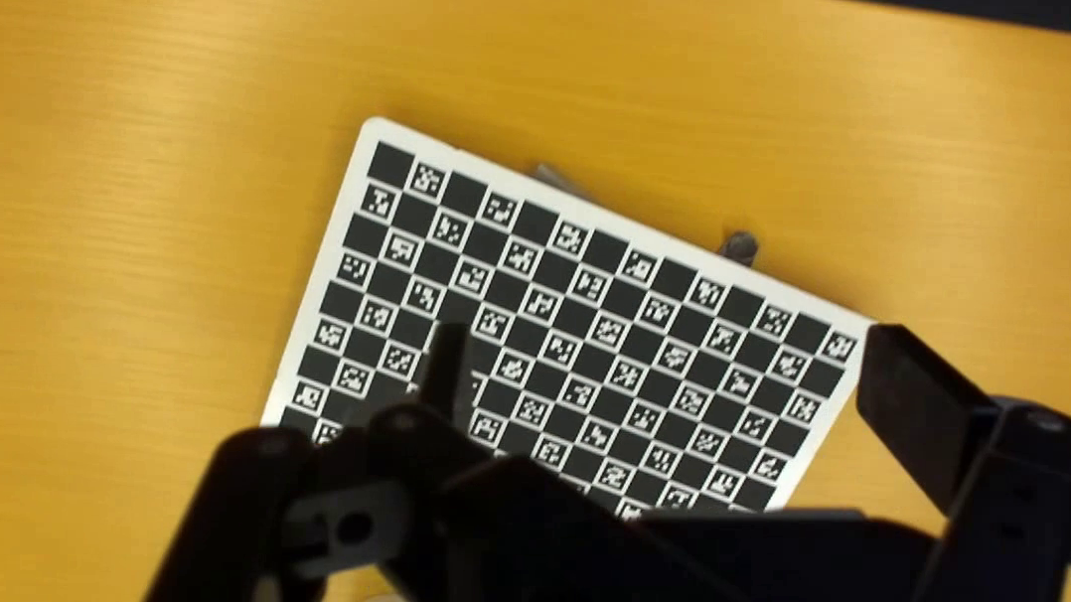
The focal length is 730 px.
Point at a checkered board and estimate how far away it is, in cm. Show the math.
Pixel: (668, 367)
Edges: (314, 268), (819, 443)
Size in pixels = √((819 - 314)² + (443 - 268)²) = 534 px
True size ≈ 29.8 cm
Depth = focal length · true size / size in pixels = 730 · 29.8 / 534 = 40.7 cm
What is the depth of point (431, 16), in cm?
37.7
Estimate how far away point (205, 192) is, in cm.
39.6
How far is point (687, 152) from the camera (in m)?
0.393
